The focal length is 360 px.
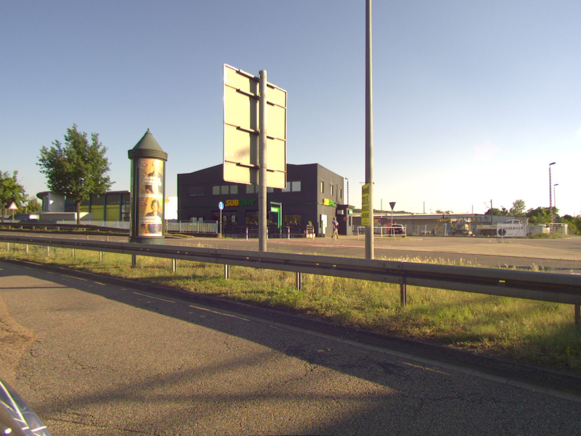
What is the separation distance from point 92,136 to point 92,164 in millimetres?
2636

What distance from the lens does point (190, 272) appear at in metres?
9.33

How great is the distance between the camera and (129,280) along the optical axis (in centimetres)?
838

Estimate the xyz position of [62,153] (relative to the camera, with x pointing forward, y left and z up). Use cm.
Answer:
(3568, 2218, 607)

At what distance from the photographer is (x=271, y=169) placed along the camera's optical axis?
35.2ft

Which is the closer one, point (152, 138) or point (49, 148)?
point (152, 138)

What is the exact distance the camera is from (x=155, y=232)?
16.5 m

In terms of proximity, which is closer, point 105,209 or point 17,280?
point 17,280

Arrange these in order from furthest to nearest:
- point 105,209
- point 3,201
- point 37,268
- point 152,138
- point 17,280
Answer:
point 105,209
point 3,201
point 152,138
point 37,268
point 17,280

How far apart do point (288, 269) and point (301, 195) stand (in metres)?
31.5

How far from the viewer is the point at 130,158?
16393 millimetres

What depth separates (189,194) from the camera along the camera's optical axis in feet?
142

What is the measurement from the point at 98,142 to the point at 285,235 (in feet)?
66.1

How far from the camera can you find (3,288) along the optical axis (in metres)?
8.37

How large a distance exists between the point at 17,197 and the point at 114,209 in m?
14.4

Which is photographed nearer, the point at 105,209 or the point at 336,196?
the point at 336,196

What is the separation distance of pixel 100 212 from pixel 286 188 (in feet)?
172

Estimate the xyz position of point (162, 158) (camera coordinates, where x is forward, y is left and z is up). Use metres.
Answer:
(16.68, 5.85, 2.64)

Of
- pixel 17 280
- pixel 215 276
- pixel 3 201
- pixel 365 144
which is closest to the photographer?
pixel 365 144

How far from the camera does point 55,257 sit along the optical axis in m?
12.9

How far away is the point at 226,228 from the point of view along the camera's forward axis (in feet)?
130

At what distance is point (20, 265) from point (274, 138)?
9.64 m

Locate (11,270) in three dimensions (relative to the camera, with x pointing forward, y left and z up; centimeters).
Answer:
(1146, 870, -160)
